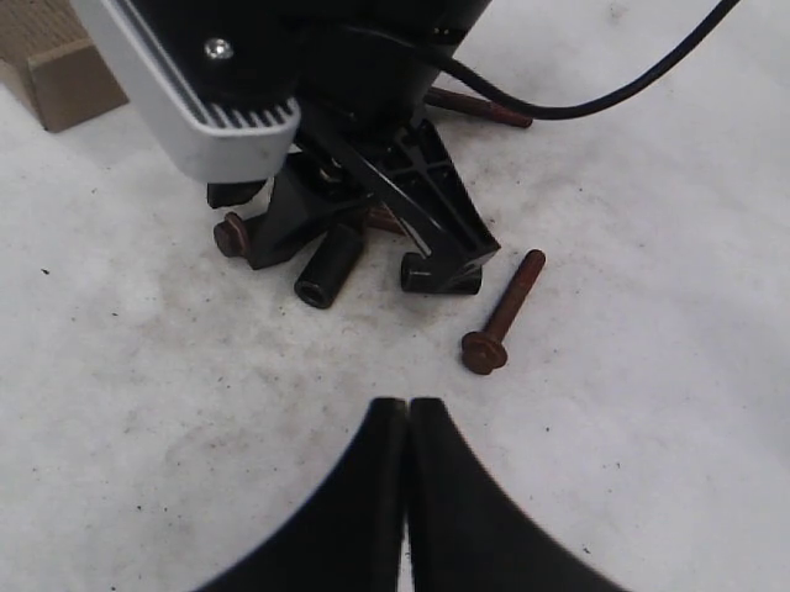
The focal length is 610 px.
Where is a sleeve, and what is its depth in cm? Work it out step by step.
Location: (327, 267)
Edge pixels: (316, 251), (350, 272)
Span in the image = √((350 − 316)² + (272 − 251)²) = 40 px
Real span ≈ 1.7 cm
Distance from the camera = focal length × real span / span in the image = 610 × 1.7 / 40 = 25.9 cm
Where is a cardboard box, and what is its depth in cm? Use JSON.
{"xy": [51, 62], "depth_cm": 24.8}
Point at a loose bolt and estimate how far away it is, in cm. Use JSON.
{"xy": [504, 315], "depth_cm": 26.7}
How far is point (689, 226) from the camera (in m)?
0.33
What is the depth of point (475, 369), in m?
0.26
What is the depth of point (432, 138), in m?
0.21
